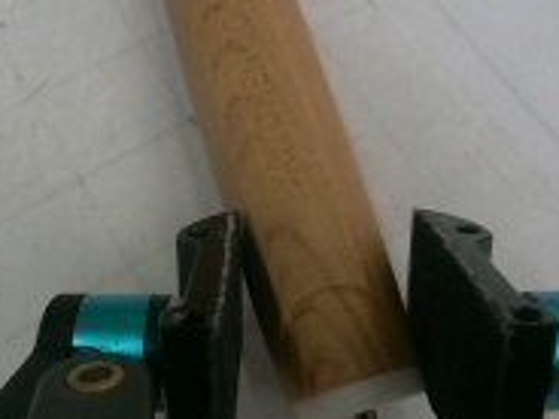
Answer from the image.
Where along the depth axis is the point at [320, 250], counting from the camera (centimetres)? 9.2
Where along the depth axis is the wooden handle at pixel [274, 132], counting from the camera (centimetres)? 9.9
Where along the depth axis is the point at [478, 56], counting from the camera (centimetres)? 13.7
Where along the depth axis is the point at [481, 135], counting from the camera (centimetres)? 13.1
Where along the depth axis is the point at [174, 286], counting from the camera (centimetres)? 11.6
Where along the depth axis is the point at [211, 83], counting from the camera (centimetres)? 11.4
